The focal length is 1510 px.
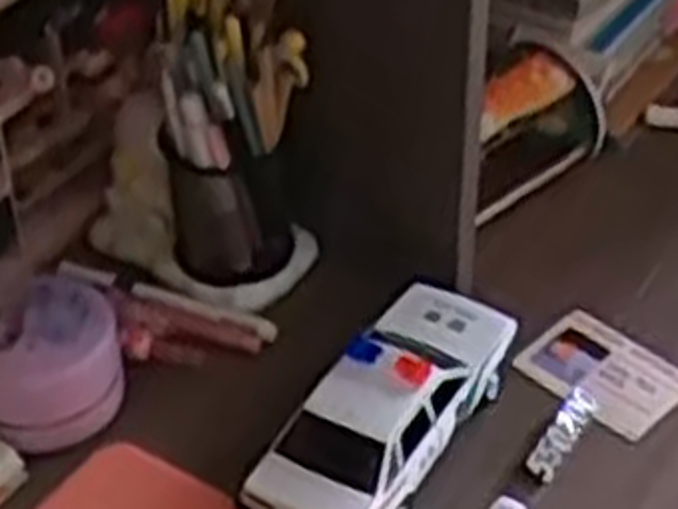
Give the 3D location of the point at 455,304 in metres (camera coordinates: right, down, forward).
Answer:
(0.064, 0.027, 0.825)

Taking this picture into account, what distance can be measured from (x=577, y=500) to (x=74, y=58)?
37.0 centimetres

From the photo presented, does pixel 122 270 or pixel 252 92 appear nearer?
pixel 252 92

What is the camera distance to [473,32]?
2.552 ft

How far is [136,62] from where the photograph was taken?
35.51 inches

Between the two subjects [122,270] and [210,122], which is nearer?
[210,122]

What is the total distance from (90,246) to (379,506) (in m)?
0.29

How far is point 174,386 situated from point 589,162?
289 millimetres

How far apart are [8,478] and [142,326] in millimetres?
123

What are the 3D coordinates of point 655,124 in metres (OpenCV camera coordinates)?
(0.208, -0.085, 0.984)

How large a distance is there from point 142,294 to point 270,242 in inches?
3.16

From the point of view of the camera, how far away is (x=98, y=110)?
89.5 cm

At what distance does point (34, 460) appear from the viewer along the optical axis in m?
0.79

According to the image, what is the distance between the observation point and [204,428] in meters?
0.82

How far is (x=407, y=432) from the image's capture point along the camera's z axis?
0.74 m

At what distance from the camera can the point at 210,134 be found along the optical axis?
2.645 ft

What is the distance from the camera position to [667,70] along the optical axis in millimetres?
1075

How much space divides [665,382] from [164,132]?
30.5 cm

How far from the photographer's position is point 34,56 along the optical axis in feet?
2.73

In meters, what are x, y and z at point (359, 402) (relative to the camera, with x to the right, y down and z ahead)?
(0.010, 0.073, 0.744)
